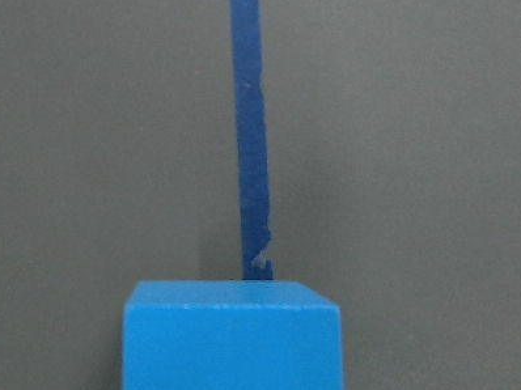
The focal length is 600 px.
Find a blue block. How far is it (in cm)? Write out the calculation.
Location: (231, 357)
Edge pixels: (125, 358), (341, 358)
Span in pixels = 341 - 125 = 216 px
Real span ~ 4.7 cm
Distance = focal length * real span / span in pixels = 600 * 4.7 / 216 = 13.1 cm
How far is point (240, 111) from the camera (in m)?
0.20
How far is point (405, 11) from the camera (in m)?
0.21
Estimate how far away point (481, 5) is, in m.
0.21
